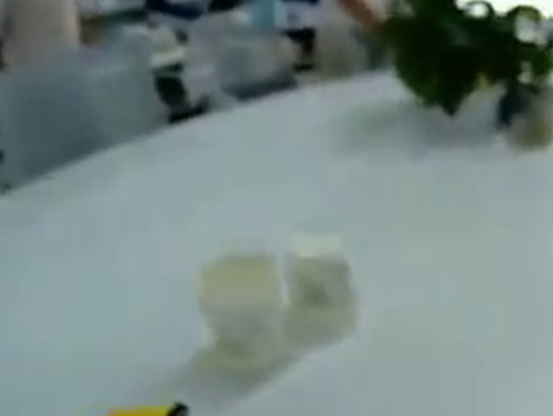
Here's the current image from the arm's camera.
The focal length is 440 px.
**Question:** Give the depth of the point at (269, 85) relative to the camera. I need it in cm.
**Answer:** 258.5 centimeters

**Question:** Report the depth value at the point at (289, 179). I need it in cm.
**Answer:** 69.7 centimeters

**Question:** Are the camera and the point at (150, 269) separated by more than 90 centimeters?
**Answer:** No

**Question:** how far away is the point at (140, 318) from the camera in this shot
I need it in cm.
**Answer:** 43.2 centimeters

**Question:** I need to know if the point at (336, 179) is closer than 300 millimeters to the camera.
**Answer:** No

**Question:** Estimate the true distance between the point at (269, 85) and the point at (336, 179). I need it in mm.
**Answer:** 2040 millimeters

